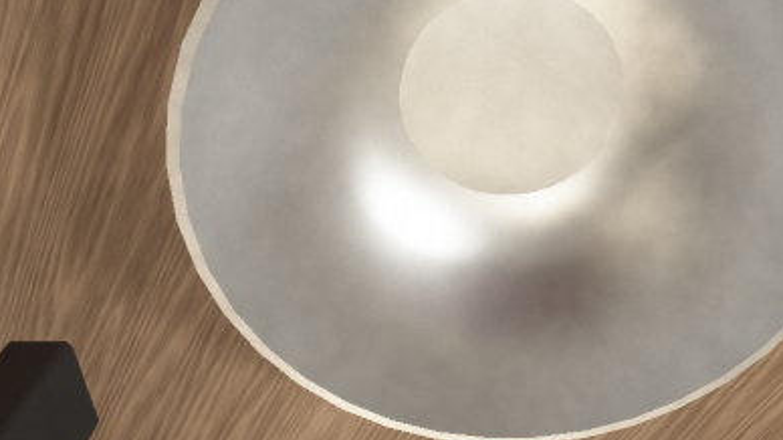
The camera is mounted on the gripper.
The bowl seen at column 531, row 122 is positioned to the gripper's right.
To be level with the bowl, the gripper must still advance 15cm.
The side offset from the fingertips to pixel column 685, row 136 works out to 7cm to the right.
The z-distance from the camera to pixel column 685, row 136 is 24cm.
